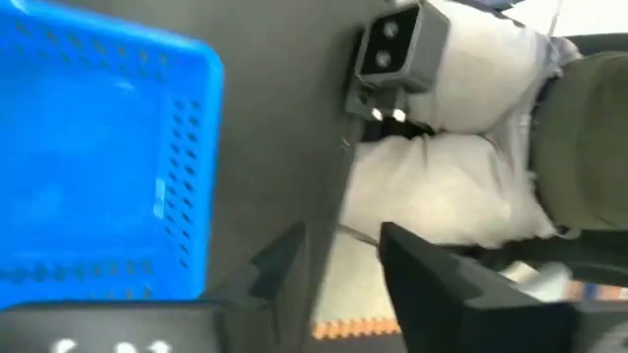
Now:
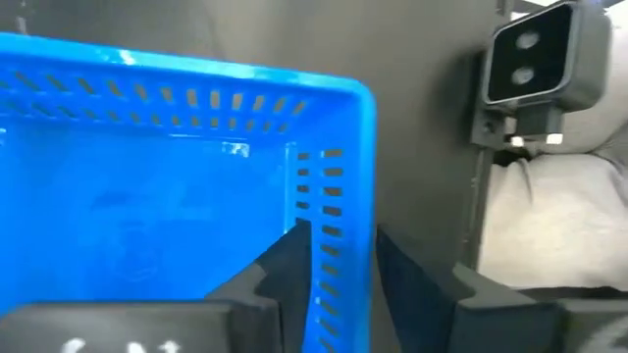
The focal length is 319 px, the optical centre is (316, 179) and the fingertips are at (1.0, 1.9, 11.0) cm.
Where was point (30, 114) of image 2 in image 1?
out of view
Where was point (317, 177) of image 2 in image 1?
[183, 123]
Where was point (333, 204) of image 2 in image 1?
[191, 148]
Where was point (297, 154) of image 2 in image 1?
[172, 98]
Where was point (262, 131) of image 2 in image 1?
[139, 75]
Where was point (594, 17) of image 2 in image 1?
[434, 20]
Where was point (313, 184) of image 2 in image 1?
[180, 128]
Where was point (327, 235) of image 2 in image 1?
[187, 173]
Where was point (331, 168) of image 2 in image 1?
[191, 117]
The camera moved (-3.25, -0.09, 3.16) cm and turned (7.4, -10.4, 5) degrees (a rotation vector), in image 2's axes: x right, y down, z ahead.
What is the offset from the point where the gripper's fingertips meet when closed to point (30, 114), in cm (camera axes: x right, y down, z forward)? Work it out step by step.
Match in image 1: out of view, so can't triangulate
Estimated depth ≈ 10.6 cm
Right of the camera = (x - centre x) × depth / focal length = (30 - 316) × 10.6 / 319 = -9.5 cm
Down from the camera = (y - centre y) × depth / focal length = (114 - 179) × 10.6 / 319 = -2.2 cm
Offset = (right, down, depth) - fingertips = (-9.5, -2.2, 10.6) - (1.0, 1.9, 11.0) = (-10.5, -4.1, -0.4) cm
Would the fingertips close on that exact spot? no
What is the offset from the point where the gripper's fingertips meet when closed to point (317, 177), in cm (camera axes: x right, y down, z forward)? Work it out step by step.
Match in image 1: (183, 123)
Lens distortion: small
With the camera's turn undone = (183, 123) rotated by (-7.4, 10.4, -5) degrees = (246, 175)
Disparity in x = 246 - 317 = -71 px
Pixels from centre = 246 - 316 = -70 px
Depth = (focal length × move right - pixels from centre × move ahead) / disparity = (319 × (-3.25) - (-70) × 3.16) / (-71) = (-1036.75 - (-221.2)) / (-71) = -815.55 / (-71) = 11.5 cm
Right of the camera = (x - centre x) × depth / focal length = (317 - 316) × 11.5 / 319 = 0.0 cm
Down from the camera = (y - centre y) × depth / focal length = (177 - 179) × 11.5 / 319 = -0.1 cm
Offset = (right, down, depth) - fingertips = (0.0, -0.1, 11.5) - (1.0, 1.9, 11.0) = (-1.0, -2.0, 0.5) cm
Would the fingertips close on that exact spot? maybe
